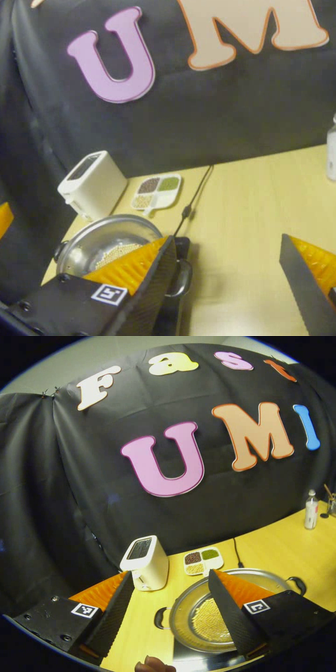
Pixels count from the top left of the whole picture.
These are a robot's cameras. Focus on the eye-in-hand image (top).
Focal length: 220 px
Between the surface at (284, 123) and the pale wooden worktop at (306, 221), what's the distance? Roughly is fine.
32 cm
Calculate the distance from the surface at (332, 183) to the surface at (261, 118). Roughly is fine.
29 cm
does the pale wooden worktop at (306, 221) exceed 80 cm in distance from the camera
nope
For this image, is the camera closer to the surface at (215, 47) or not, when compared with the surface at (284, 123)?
yep
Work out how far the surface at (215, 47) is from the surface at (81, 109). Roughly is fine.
48 cm
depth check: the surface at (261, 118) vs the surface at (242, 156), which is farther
the surface at (242, 156)
